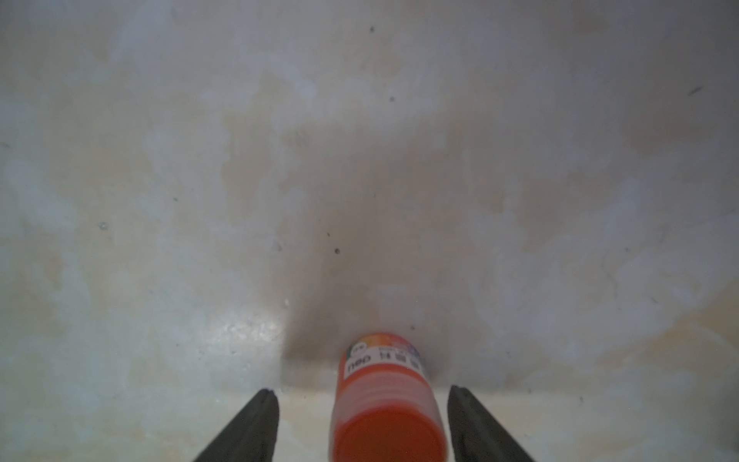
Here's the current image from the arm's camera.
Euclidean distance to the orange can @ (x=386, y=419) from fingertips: 2.4 cm
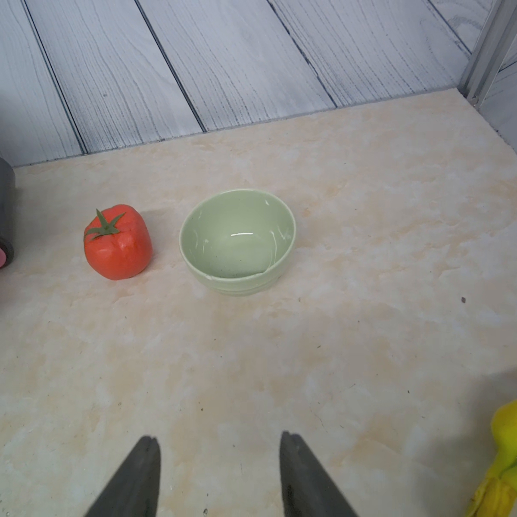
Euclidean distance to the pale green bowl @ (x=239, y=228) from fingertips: 25.4 cm
